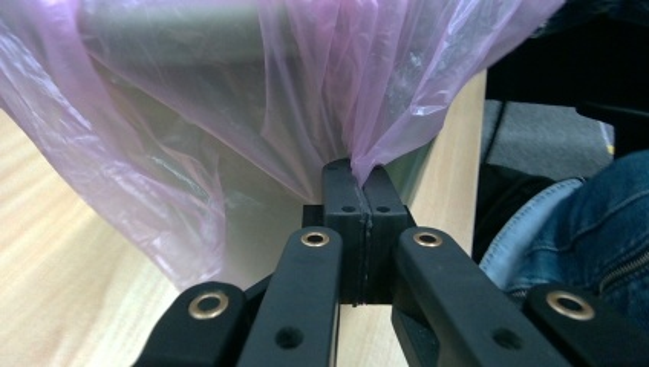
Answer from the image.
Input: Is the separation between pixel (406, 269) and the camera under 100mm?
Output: Yes
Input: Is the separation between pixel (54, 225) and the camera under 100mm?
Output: No
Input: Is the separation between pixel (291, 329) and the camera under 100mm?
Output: Yes
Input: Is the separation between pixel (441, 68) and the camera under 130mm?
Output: Yes
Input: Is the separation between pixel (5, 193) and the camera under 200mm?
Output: No
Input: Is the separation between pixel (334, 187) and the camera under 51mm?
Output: No
